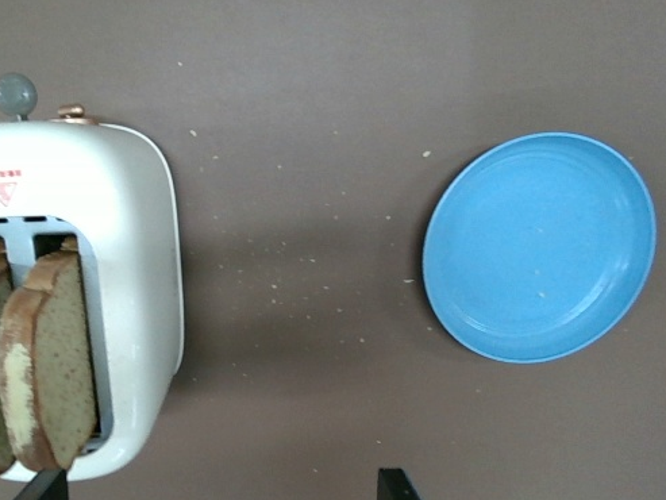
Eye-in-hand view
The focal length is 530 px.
Q: Which of right or left would make the claim 'the toaster isn't on the gripper's ___' the truth, judging by the camera view?
[A] right [B] left
A: [A]
Q: After spinning the image a half circle, would the blue plate @ (541, 241) lie right or left of centre?
[A] right [B] left
A: [B]
